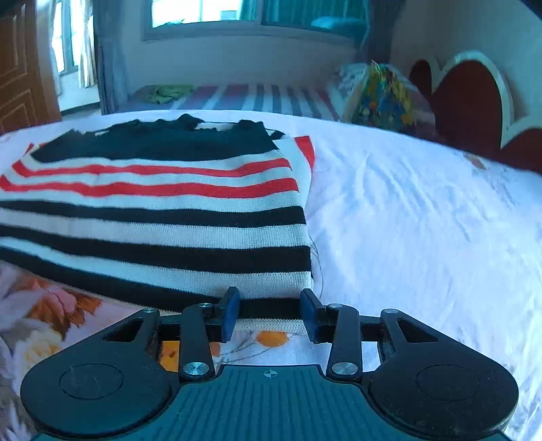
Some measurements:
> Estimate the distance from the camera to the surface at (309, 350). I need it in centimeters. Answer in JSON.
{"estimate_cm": 15.0}
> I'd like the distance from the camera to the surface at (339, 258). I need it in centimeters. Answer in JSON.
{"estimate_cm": 20.2}
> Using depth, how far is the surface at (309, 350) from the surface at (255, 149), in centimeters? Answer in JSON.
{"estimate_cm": 21.2}
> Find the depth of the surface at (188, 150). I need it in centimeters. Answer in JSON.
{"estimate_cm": 27.1}
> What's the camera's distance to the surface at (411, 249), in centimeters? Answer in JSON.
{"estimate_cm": 21.3}
